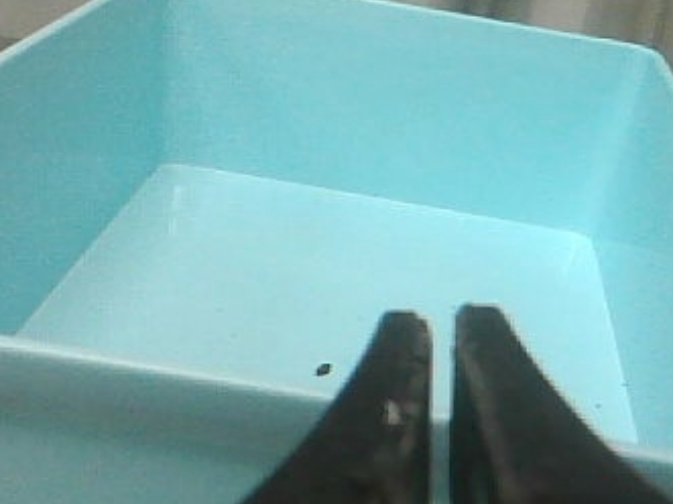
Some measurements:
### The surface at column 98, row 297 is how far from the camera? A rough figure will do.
15 inches

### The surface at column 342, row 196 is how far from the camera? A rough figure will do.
20 inches

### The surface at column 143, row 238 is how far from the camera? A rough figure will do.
17 inches

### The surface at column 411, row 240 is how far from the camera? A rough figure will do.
18 inches

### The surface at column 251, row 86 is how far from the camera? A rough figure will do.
19 inches

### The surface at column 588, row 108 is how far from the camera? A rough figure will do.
18 inches

